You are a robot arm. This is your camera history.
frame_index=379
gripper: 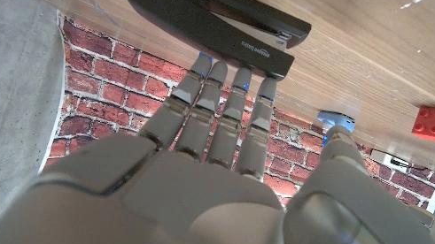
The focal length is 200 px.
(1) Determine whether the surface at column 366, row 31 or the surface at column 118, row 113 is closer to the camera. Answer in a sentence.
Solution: When the surface at column 366, row 31 and the surface at column 118, row 113 are compared by distance to the camera, the closer is the surface at column 366, row 31.
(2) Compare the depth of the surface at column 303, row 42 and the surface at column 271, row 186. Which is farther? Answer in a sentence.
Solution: Of the surface at column 303, row 42 and the surface at column 271, row 186, the one with the larger depth is the surface at column 271, row 186.
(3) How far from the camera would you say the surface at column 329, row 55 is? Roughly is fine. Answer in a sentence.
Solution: From the viewpoint of this photo, the surface at column 329, row 55 is 19 cm away.
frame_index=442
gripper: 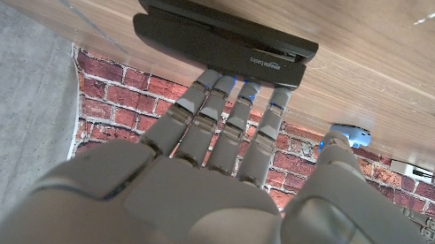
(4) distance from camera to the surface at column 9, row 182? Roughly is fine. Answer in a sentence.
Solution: The camera sees the surface at column 9, row 182 at a depth of 57 cm.
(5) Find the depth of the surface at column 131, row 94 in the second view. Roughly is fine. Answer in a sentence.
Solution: The camera's distance to the surface at column 131, row 94 in the second view comes out to 79 cm.
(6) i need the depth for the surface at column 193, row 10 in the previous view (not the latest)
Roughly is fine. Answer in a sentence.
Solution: From the lens, the surface at column 193, row 10 in the previous view (not the latest) is about 15 cm away.
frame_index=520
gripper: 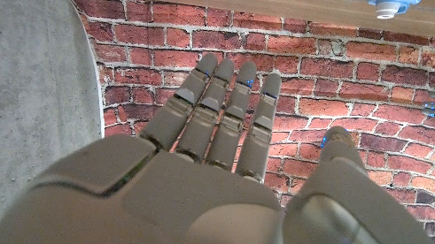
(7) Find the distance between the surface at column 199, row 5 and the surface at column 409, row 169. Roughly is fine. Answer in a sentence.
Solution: Measured point to point, the surface at column 199, row 5 and the surface at column 409, row 169 are 105 cm apart.
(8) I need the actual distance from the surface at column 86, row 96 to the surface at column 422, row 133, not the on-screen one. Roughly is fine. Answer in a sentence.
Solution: The distance of the surface at column 86, row 96 from the surface at column 422, row 133 is about 129 cm.
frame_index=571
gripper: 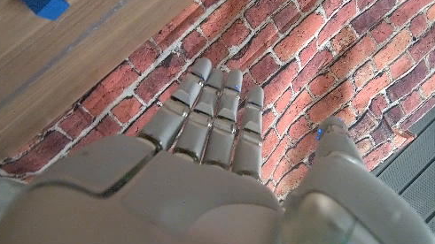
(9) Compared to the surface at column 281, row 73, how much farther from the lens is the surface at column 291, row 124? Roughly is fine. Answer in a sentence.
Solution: The surface at column 291, row 124 sits deeper in the scene than the surface at column 281, row 73, by 10 cm.
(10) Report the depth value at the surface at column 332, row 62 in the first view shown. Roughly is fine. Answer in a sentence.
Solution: The image puts the surface at column 332, row 62 in the first view shown at a depth of 20 cm.
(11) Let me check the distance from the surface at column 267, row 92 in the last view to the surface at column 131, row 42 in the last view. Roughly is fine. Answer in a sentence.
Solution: The distance from the surface at column 267, row 92 in the last view to the surface at column 131, row 42 in the last view is 41 cm.
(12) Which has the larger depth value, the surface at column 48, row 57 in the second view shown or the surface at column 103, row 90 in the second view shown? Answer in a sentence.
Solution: Seen from the camera, of the surface at column 48, row 57 in the second view shown and the surface at column 103, row 90 in the second view shown the further one is the surface at column 103, row 90 in the second view shown.
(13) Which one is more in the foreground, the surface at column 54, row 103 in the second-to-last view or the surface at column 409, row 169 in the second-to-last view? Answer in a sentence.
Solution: Of the surface at column 54, row 103 in the second-to-last view and the surface at column 409, row 169 in the second-to-last view, the camera is closer to the surface at column 54, row 103 in the second-to-last view.
